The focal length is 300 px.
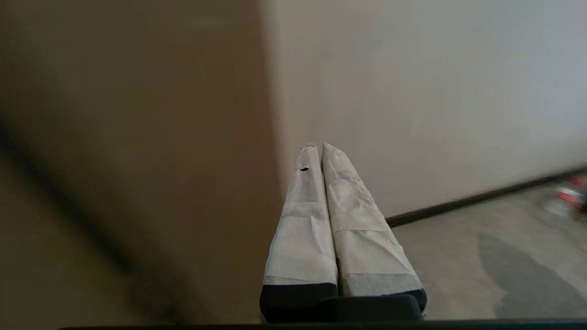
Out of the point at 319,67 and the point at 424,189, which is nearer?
the point at 319,67

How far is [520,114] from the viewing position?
61.3cm

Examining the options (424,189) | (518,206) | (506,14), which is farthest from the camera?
(518,206)

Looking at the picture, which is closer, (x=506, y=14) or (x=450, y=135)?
(x=506, y=14)

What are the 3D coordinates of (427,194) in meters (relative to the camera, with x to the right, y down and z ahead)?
(0.359, 0.080, 0.807)

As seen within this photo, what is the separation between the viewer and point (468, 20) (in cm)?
48.8

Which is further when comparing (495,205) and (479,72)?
(495,205)

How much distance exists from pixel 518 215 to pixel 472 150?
40.9 cm

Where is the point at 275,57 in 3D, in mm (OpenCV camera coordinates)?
(-31, -179, 504)

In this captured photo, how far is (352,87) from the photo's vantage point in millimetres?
574

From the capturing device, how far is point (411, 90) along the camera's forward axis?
582 millimetres

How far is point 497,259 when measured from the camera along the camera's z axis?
82.1 centimetres

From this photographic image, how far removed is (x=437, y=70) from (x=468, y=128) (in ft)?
0.559

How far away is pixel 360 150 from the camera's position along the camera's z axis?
69.1 cm

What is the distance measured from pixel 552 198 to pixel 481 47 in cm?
73.0

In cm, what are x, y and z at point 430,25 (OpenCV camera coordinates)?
(22.5, -23.0, 49.7)

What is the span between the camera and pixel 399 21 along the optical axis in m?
0.493

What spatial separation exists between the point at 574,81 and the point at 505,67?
0.143 metres

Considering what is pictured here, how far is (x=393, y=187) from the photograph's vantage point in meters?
0.786

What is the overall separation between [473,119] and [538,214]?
53.8 centimetres

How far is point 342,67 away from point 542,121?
44.7 centimetres

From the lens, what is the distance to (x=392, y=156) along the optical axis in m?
0.705

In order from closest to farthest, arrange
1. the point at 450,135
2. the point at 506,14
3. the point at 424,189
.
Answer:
the point at 506,14 → the point at 450,135 → the point at 424,189
